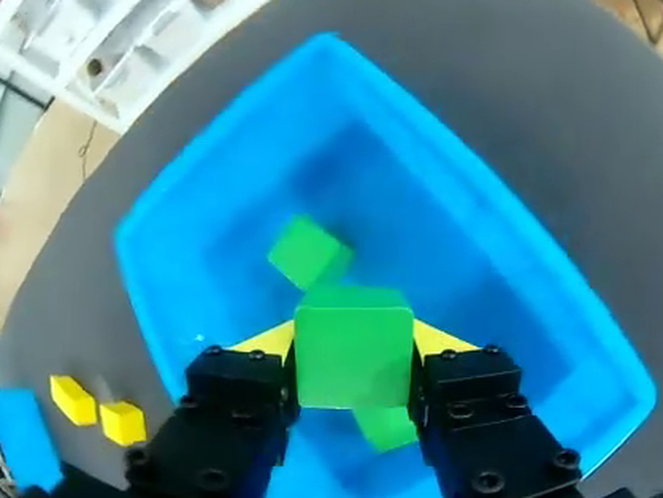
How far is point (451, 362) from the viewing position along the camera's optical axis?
79 millimetres

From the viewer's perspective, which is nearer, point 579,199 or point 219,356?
point 219,356

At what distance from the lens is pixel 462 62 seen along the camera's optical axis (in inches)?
7.41

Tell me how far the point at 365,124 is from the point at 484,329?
14.0 cm

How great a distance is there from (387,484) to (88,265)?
34.8 centimetres

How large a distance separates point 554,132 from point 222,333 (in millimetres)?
244

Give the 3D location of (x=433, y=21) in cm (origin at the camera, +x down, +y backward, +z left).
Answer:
(-16.9, -20.0, -7.4)

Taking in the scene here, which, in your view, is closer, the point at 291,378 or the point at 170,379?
the point at 291,378

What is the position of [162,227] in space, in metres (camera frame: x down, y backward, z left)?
(-0.010, -0.184, 0.102)

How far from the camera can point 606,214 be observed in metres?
0.144

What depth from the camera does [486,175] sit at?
10.9 centimetres

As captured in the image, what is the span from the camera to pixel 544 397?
139mm

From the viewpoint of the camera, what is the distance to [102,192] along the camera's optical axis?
309mm

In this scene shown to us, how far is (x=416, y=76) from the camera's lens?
0.199m

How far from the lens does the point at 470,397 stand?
70mm

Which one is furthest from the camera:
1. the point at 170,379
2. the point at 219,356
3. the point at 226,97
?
the point at 226,97

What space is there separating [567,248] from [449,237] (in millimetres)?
69

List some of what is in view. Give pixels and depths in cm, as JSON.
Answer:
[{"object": "green cube", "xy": [351, 341], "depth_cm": 9.0}]
